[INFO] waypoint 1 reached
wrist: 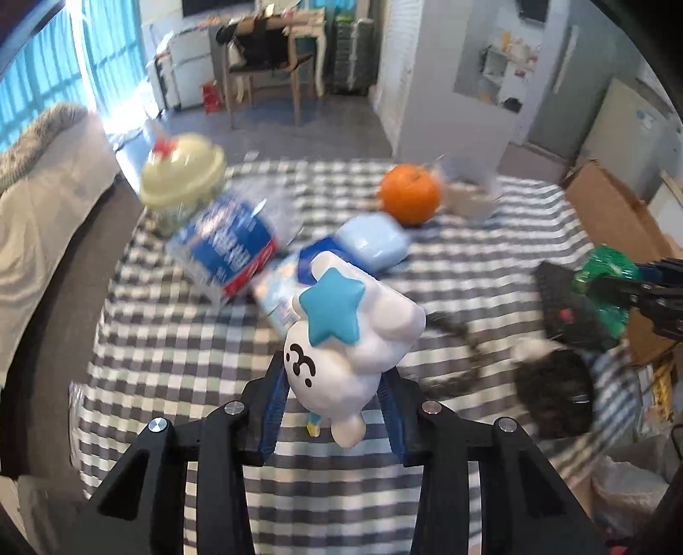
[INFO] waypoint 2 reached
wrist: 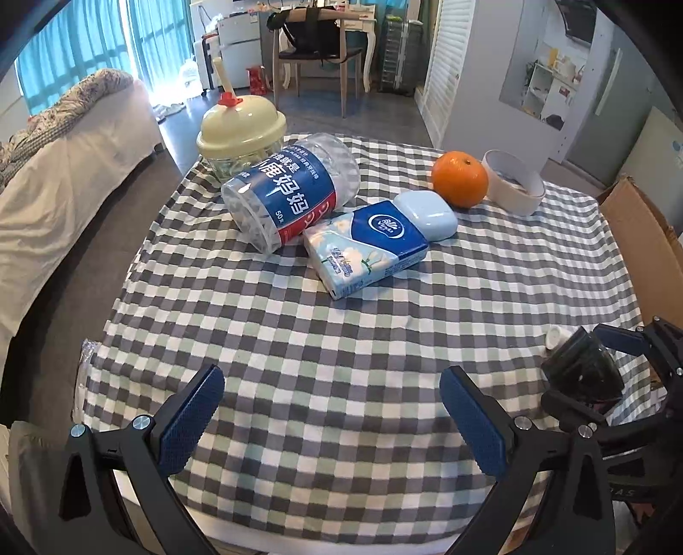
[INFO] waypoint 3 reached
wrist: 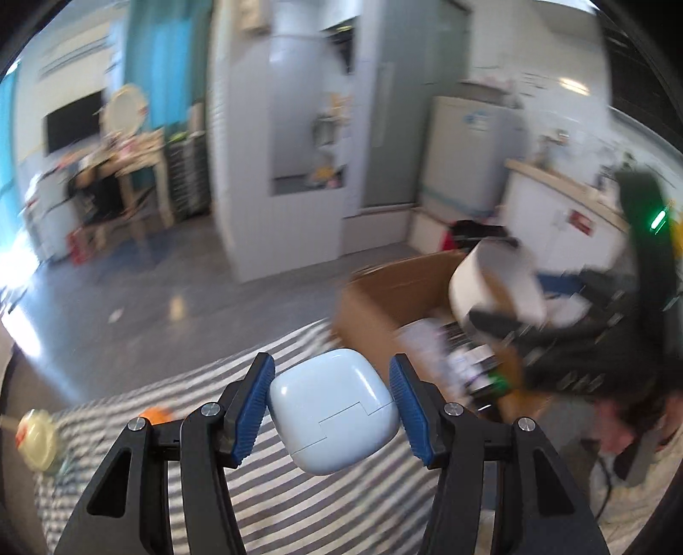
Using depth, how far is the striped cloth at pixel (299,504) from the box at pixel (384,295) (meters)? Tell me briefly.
Around 0.319 m.
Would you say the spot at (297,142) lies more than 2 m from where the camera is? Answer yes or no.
No.
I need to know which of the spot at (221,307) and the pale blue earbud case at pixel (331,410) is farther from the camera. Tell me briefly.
Looks like the spot at (221,307).
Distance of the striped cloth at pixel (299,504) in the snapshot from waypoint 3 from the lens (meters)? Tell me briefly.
About 0.204 m from the camera.
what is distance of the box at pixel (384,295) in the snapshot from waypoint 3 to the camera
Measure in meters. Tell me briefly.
About 0.410 m.
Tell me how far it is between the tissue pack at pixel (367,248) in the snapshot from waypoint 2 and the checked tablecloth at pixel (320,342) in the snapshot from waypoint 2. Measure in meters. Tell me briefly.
About 0.065 m, straight-line.
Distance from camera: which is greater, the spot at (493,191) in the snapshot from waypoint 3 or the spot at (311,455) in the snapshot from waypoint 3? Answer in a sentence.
The spot at (493,191) in the snapshot from waypoint 3 is farther.
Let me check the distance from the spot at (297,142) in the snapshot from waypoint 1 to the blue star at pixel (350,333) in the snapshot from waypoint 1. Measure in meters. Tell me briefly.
Straight line: 1.470 m.
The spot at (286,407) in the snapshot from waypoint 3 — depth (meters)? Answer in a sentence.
The camera is 0.091 m from the spot at (286,407) in the snapshot from waypoint 3.
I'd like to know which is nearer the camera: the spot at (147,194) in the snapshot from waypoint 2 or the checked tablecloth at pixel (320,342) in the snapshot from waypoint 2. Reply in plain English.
The checked tablecloth at pixel (320,342) in the snapshot from waypoint 2, it seems.
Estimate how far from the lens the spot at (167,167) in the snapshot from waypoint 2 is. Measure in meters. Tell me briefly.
Depth: 1.143 m.
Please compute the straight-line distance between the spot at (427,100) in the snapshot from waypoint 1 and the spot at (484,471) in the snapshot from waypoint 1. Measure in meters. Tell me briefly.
Roughly 1.298 m.
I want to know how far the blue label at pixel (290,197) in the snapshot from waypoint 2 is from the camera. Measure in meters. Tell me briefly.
0.153 m from the camera.
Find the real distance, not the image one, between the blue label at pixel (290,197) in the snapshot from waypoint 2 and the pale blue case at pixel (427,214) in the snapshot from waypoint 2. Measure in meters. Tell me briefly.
Roughly 0.104 m.
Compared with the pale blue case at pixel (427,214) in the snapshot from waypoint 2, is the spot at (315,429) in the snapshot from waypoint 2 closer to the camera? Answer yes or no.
Yes.
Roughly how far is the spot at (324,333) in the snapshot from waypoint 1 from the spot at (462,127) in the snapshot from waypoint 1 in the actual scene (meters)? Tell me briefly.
Roughly 1.369 m in a straight line.
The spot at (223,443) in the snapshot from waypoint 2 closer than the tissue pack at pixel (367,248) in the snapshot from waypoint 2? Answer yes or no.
Yes.
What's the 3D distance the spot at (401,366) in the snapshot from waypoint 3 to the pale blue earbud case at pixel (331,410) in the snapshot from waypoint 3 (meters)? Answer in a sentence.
That's roughly 0.033 m.
